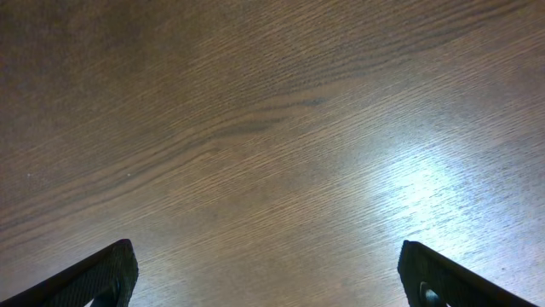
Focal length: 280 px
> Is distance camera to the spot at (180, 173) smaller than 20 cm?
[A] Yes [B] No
B
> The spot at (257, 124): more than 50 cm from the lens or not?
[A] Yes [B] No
B
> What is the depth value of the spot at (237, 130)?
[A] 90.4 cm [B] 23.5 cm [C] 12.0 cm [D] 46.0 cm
B
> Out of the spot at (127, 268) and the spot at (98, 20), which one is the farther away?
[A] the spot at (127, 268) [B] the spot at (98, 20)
B
